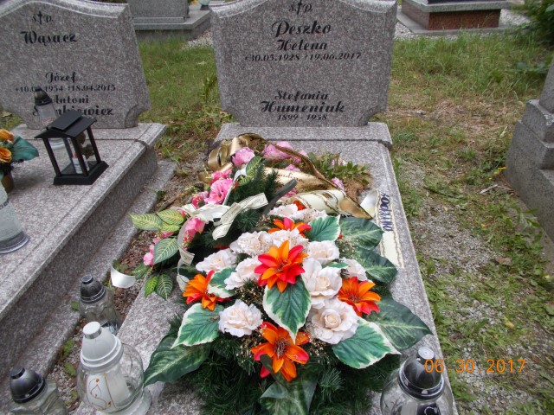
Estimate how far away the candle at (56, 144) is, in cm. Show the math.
Endpoints: (38, 87), (63, 169)
Real span ≈ 48.6 cm
Span in the image = √((63 - 38)² + (169 - 87)²) = 86 px
Focal length ≈ 420 px
Distance from the camera = focal length × real span / span in the image = 420 × 48.6 / 86 = 237.3 cm
